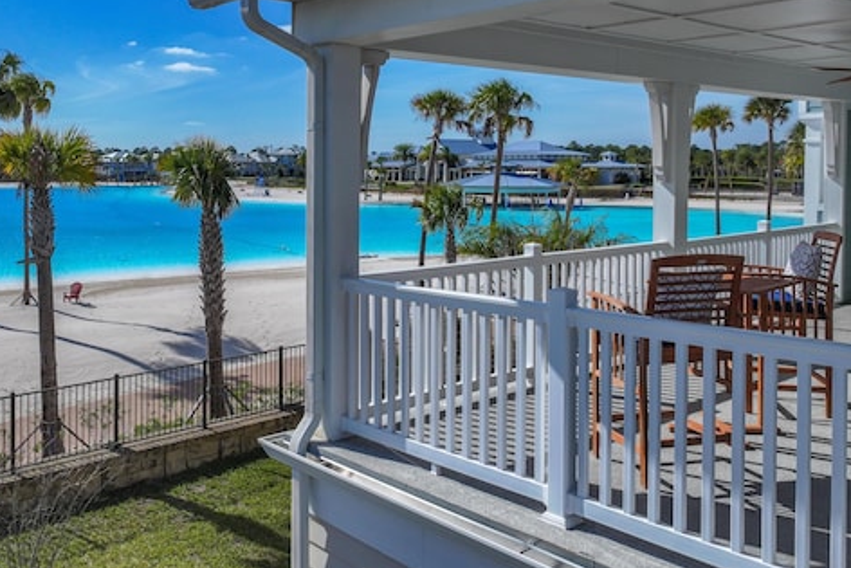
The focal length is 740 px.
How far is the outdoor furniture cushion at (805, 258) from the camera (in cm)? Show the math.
Opposite edges: (787, 260), (821, 260)
True span ≈ 26.3 cm
Span in pixels = 821 − 787 = 34 px
Depth = focal length × true span / span in pixels = 740 × 26.3 / 34 = 572.4 cm
